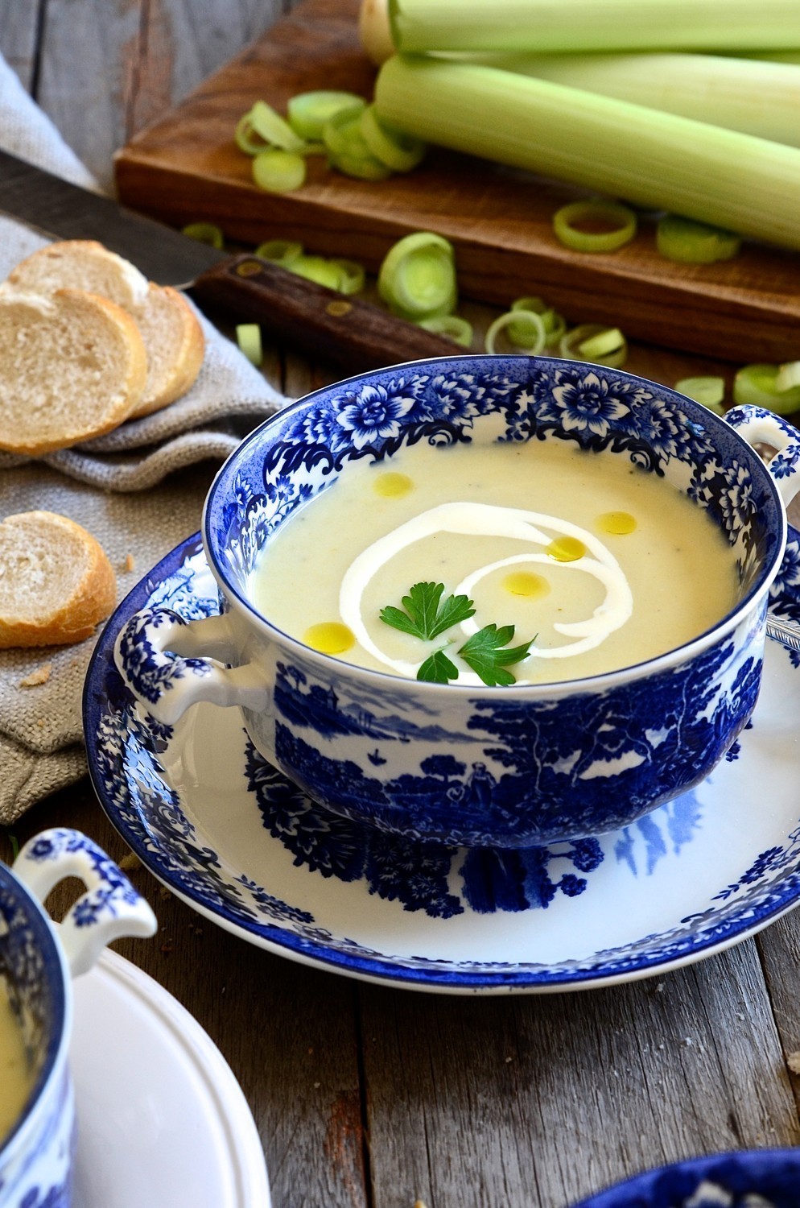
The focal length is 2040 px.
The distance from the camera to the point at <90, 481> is 54.2 centimeters.
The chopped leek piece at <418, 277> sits 60.8 centimeters from the camera.
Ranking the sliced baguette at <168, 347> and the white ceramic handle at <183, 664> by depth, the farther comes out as the sliced baguette.
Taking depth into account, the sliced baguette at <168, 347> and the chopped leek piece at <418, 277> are 8.7 centimeters apart.
